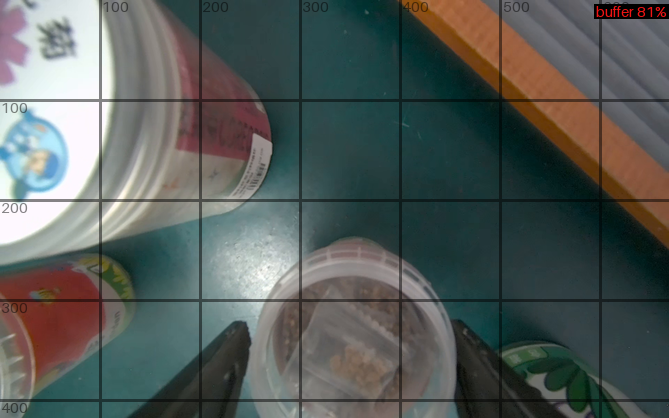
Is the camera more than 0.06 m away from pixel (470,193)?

Yes.

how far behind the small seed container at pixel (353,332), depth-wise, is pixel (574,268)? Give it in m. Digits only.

0.058

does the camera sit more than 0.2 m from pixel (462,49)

No.

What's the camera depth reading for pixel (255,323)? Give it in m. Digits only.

0.147

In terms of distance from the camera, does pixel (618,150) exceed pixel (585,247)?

No.

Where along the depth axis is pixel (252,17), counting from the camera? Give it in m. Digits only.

0.136

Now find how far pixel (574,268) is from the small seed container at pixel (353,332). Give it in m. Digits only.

0.144

